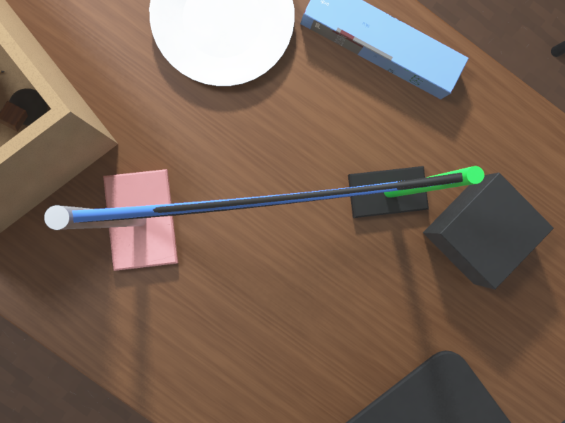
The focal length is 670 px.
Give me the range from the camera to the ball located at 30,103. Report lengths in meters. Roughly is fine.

0.71

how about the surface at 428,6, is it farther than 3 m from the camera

no

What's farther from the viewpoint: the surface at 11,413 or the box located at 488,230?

surface at 11,413

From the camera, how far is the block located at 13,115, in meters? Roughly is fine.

0.68

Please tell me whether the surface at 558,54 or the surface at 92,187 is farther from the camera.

surface at 558,54

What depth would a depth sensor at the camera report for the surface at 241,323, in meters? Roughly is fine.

0.76

